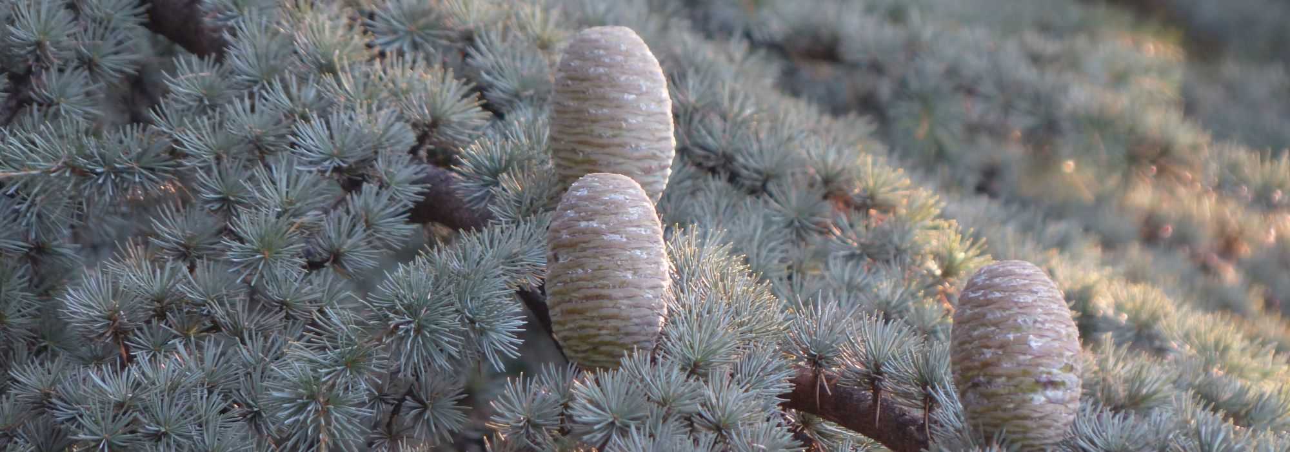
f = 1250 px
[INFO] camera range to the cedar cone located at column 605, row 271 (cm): 46.6
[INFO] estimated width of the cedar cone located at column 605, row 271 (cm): 4.6
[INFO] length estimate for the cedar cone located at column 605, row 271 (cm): 7.3
